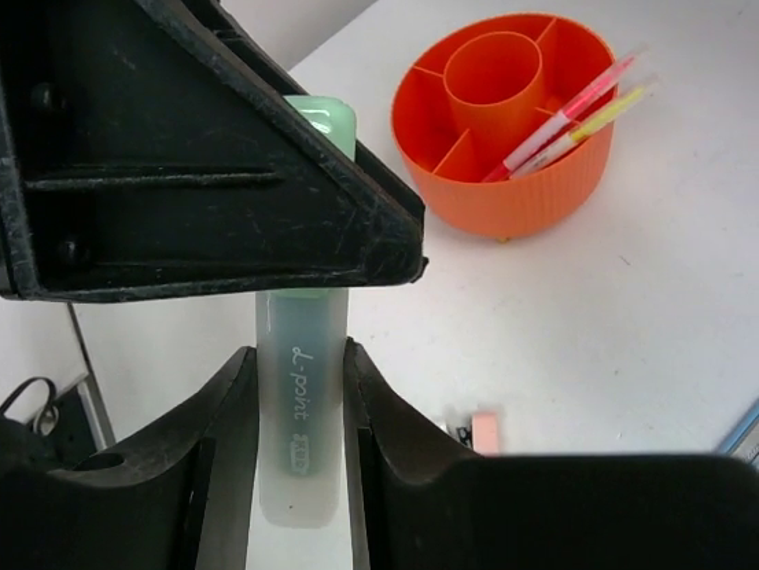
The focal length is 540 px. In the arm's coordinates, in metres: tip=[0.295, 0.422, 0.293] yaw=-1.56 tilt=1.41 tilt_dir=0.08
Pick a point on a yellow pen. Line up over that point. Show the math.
Yellow pen: pixel (623, 103)
Where the gripper would land: (303, 356)
Error right in the image ≈ 0.139 m
Error up in the image ≈ 0.187 m
Image right, in the arm's axes = (cos(yaw), sin(yaw)) = (cos(-1.56), sin(-1.56)) = (0.011, -1.000)
Image up, in the arm's axes = (-sin(yaw), cos(yaw)) = (1.000, 0.011)
Move = error right × image right + error up × image up = 0.139 × (0.011, -1.000) + 0.187 × (1.000, 0.011) = (0.189, -0.137) m
New position = tip + move = (0.295, 0.422) + (0.189, -0.137) = (0.484, 0.285) m
Length of the move = √(0.189² + (-0.137)²) = 0.233 m
Lined up before moving (within 0.02 m)? 0.233 ≥ 0.02, so no
